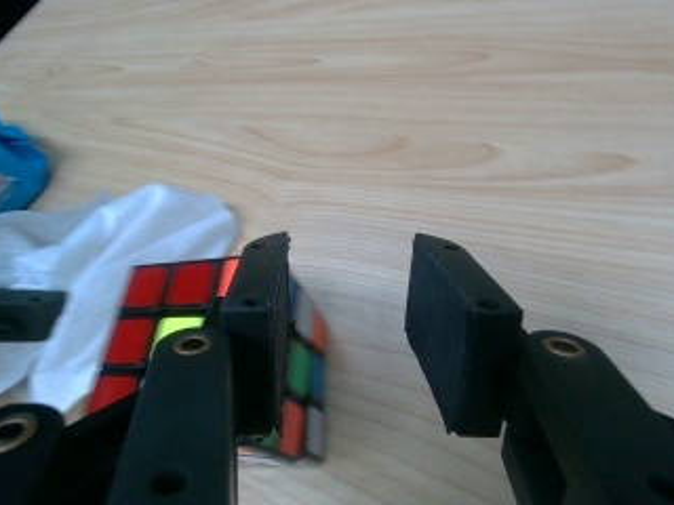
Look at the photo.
In this picture, how far from the camera is the surface at column 552, row 53? (Unit: centimetres) Reply in plain English.

The surface at column 552, row 53 has a depth from the camera of 22.4 cm.

Estimate depth: the surface at column 121, row 131. (Unit: centimetres) Reply in plain English.

The camera sees the surface at column 121, row 131 at a depth of 30.1 cm.

Find out if the surface at column 559, row 104 is farther than 9.5 cm from the camera

Yes.

In terms of distance from the camera, by what margin does the surface at column 260, row 97 exceed the surface at column 439, row 463? (Unit: centimetres) Reply in plain English.

The difference in camera distance, the surface at column 260, row 97 minus the surface at column 439, row 463, is 12.7 cm.

How far is the surface at column 542, row 62 from me, looking through this camera? (Unit: centimetres) Reply in plain English.

The surface at column 542, row 62 sits 22.3 cm from the camera.

Estimate depth: the surface at column 365, row 152. (Unit: centimetres) Reply in plain English.

The surface at column 365, row 152 is at a depth of 22.5 cm.

Tell me the distance between the surface at column 121, row 131 and the surface at column 439, row 463. (Unit: centimetres) Reply in plain English.

A straight line from the surface at column 121, row 131 to the surface at column 439, row 463 would be 28.0 cm long.

